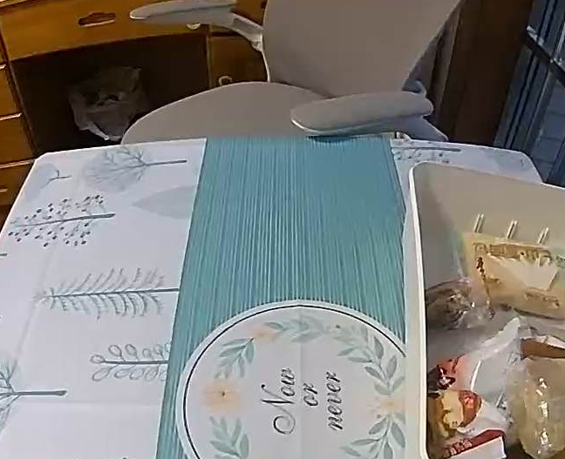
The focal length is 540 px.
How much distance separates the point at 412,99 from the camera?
0.760m

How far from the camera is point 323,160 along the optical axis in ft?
2.157

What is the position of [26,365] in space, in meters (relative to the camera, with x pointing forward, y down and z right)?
(0.440, 0.114, -0.234)

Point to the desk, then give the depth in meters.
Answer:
(112, 344), 0.456 meters

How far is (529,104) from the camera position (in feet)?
3.096

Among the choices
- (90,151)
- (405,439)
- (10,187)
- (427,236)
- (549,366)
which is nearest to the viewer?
(549,366)

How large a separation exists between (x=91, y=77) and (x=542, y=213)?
1.573m

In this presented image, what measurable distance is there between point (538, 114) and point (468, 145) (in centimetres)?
33.5

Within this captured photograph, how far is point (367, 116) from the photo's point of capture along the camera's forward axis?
701 mm

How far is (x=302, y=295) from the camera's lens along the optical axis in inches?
19.61

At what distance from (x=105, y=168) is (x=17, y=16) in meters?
0.767

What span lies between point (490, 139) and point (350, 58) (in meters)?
0.364

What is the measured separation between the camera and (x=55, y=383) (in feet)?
1.395

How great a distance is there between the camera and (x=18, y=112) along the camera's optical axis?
130.2 centimetres

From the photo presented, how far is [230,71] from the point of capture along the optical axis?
4.254 ft

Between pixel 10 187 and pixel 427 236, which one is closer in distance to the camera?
pixel 427 236

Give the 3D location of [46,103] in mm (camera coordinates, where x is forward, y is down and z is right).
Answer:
(1451, -406, -672)

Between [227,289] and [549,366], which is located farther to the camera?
[227,289]
